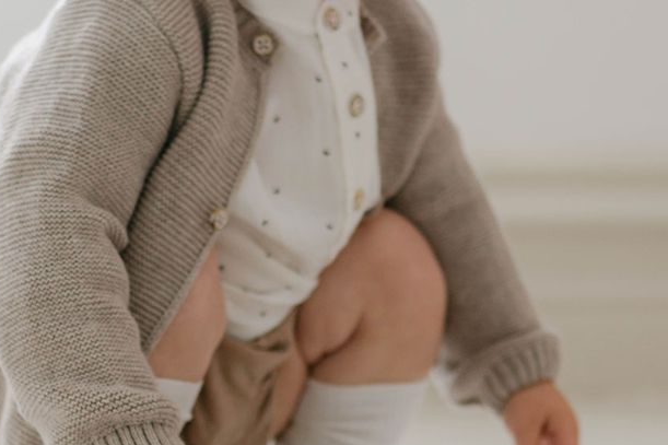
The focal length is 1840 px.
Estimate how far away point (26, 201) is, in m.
0.89
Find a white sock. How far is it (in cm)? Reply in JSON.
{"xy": [344, 431], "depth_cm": 108.6}
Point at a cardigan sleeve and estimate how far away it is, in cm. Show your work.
Location: (473, 278)
Opposite edges: (436, 90), (502, 409)
Size in pixels = sqrt((502 - 436)^2 + (409 - 90)^2) = 326 px
Actual size ≈ 19.7 cm
Depth = focal length * actual size / size in pixels = 1840 * 19.7 / 326 = 111.2 cm
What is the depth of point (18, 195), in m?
0.89
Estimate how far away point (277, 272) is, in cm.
101.9
